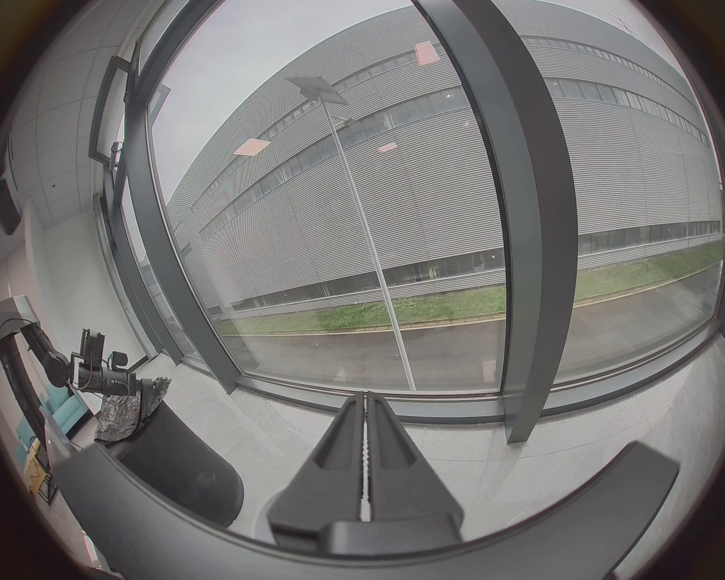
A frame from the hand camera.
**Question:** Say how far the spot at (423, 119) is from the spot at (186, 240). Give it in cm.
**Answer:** Best guess: 113.1 centimeters.

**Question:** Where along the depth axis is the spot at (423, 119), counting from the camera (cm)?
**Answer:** The camera is 32.1 centimeters from the spot at (423, 119).

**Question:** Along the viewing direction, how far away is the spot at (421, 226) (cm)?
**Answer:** It's about 42.6 centimeters away.

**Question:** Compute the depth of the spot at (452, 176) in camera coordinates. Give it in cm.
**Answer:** It's roughly 35.6 centimeters from the lens.

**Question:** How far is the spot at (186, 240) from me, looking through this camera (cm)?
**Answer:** Close to 77.6 centimeters.

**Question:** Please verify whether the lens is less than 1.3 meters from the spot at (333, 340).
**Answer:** Yes

